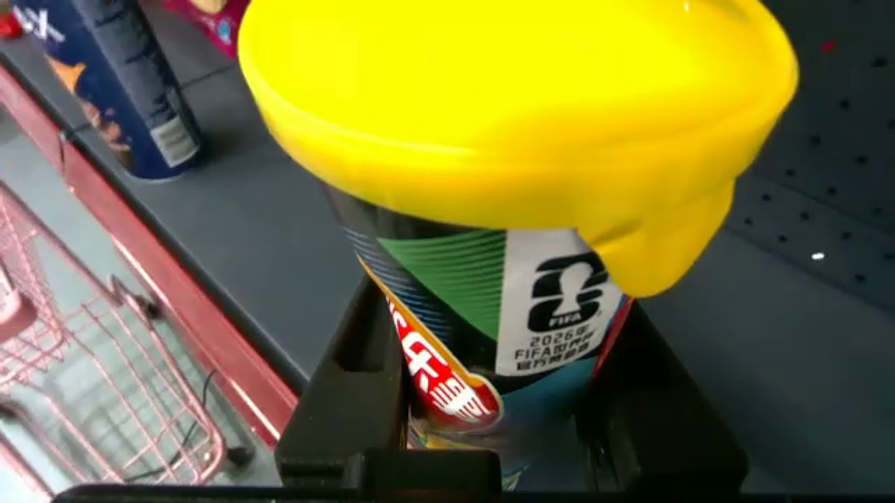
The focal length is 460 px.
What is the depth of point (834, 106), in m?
0.266
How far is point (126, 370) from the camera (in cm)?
122.4
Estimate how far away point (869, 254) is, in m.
0.293
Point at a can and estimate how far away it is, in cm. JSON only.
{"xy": [94, 37], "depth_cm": 26.7}
